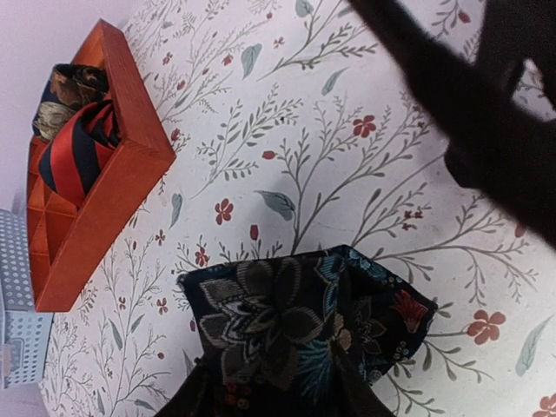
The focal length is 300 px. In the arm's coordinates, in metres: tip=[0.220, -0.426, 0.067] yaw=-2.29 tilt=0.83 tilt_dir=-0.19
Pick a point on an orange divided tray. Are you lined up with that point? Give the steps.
Orange divided tray: pixel (70, 239)
Going straight down, the gripper lands at: (276, 354)
Offset right in the picture ≈ -0.222 m
Offset up in the picture ≈ 0.052 m
Picture right, in the arm's axes = (cos(yaw), sin(yaw)) = (cos(-2.29), sin(-2.29)) = (-0.659, -0.752)
Picture up, in the arm's axes = (-sin(yaw), cos(yaw)) = (0.752, -0.659)
Move = offset right × picture right + offset up × picture up = -0.222 × (-0.659, -0.752) + 0.052 × (0.752, -0.659) = (0.185, 0.133) m
Goal = tip + move = (0.220, -0.426) + (0.185, 0.133) = (0.405, -0.293) m
Length of the move = √(0.185² + 0.133²) = 0.228 m
Lined up (within 0.02 m)? 0.228 ≥ 0.02, so no
